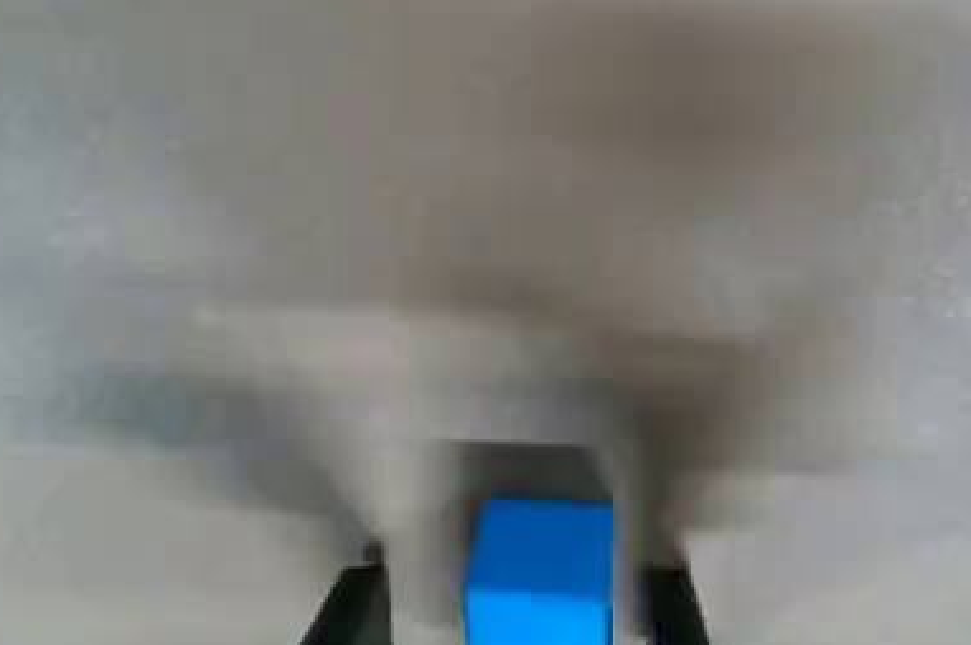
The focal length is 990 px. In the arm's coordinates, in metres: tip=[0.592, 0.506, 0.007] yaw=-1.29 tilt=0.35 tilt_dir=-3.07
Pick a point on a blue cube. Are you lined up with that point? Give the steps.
Blue cube: at (540, 592)
Where the gripper would land: (521, 605)
Gap right in the picture ≈ 0.005 m
Gap up in the picture ≈ 0.022 m
Picture right, in the arm's axes = (cos(yaw), sin(yaw)) = (cos(-1.29), sin(-1.29)) = (0.277, -0.961)
Picture up, in the arm's axes = (-sin(yaw), cos(yaw)) = (0.961, 0.277)
Move = gap right * picture right + gap up * picture up = 0.005 * (0.277, -0.961) + 0.022 * (0.961, 0.277) = (0.023, 0.001) m
Target = tip + move = (0.592, 0.506) + (0.023, 0.001) = (0.615, 0.507) m
Distance to move = sqrt(0.023^2 + 0.001^2) = 0.023 m
Lined up (within 0.02 m)? 0.023 >= 0.02, so no
